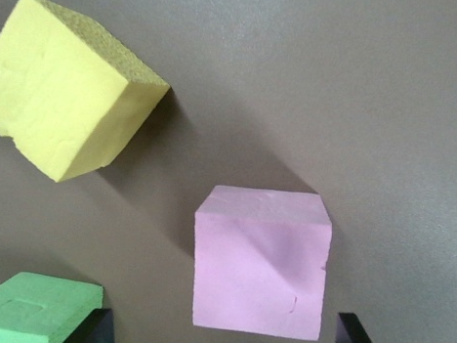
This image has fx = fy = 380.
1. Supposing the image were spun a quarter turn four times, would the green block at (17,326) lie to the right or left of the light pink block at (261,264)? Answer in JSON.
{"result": "left"}
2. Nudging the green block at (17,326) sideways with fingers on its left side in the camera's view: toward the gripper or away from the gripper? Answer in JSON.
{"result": "toward the gripper"}
